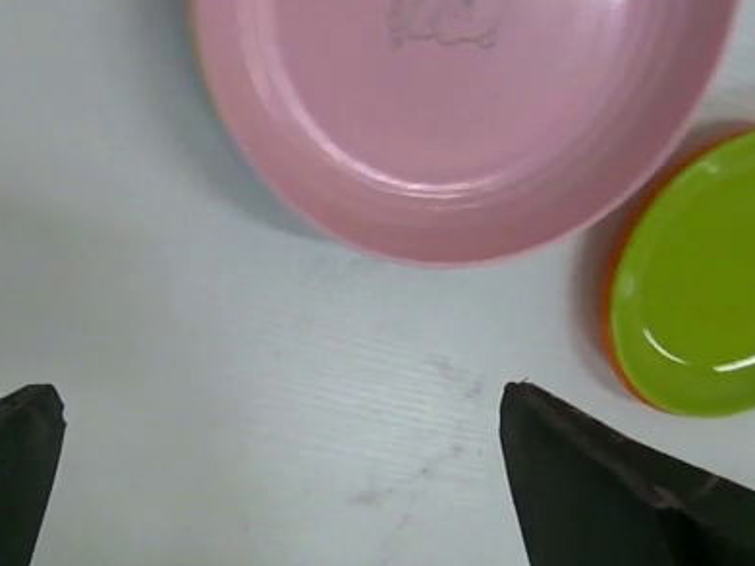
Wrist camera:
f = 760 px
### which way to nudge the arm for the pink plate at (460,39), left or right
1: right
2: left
1

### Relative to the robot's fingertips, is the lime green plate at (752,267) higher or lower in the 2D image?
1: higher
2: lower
1

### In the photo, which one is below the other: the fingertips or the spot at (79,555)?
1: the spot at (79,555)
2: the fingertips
1

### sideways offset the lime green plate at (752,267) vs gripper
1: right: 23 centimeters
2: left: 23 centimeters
1

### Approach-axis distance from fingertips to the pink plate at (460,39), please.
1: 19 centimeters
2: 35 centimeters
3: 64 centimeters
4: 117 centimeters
1

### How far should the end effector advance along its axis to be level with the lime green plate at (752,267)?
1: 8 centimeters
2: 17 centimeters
2

